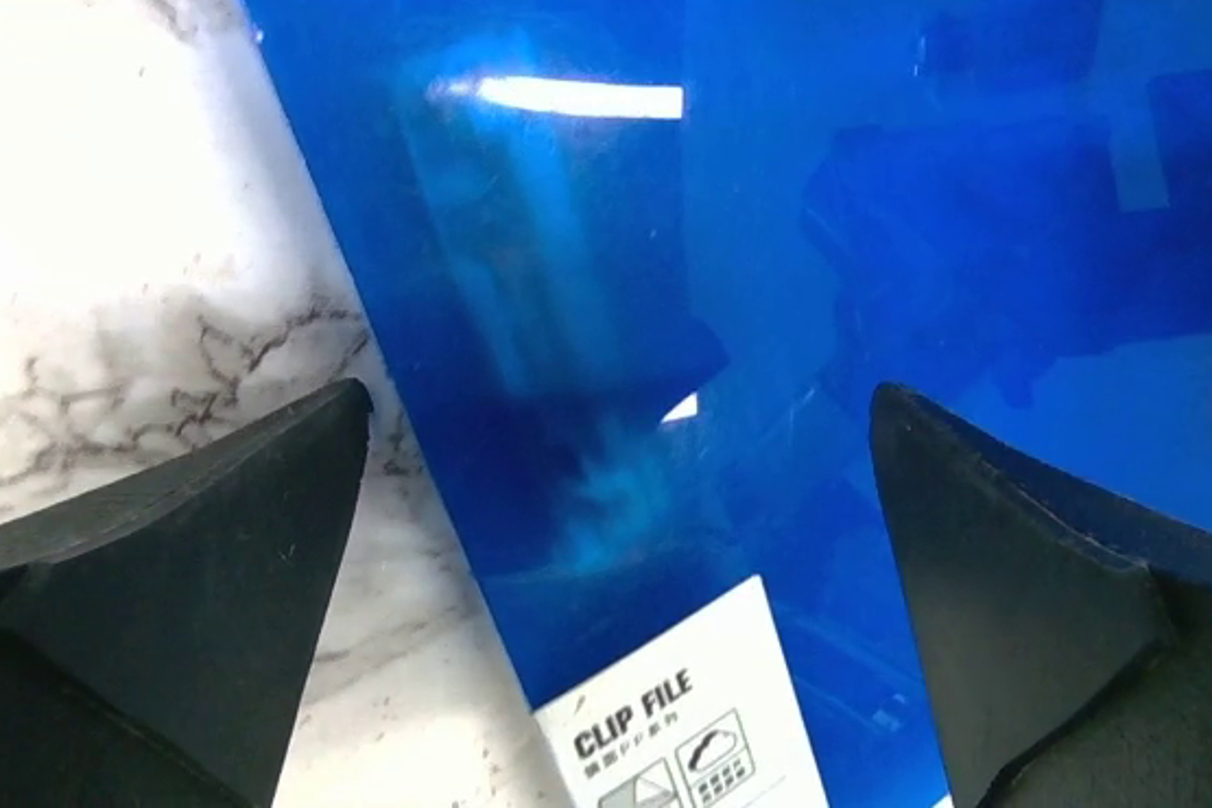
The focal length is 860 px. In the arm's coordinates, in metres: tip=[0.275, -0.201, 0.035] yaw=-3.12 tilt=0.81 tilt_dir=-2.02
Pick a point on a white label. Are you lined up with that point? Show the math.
White label: pixel (693, 721)
Going straight down, the gripper lands at: (572, 374)
Gap right in the image ≈ 0.019 m
Gap up in the image ≈ -0.072 m
Image right, in the arm's axes = (cos(yaw), sin(yaw)) = (cos(-3.12), sin(-3.12)) = (-1.000, -0.022)
Image up, in the arm's axes = (-sin(yaw), cos(yaw)) = (0.022, -1.000)
Move = gap right * image right + gap up * image up = 0.019 * (-1.000, -0.022) + (-0.072) * (0.022, -1.000) = (-0.021, 0.072) m
Target = tip + move = (0.275, -0.201) + (-0.021, 0.072) = (0.254, -0.129) m
Length of the move = sqrt((-0.021)^2 + 0.072^2) = 0.075 m
Lined up (within 0.02 m)? 0.075 >= 0.02, so no
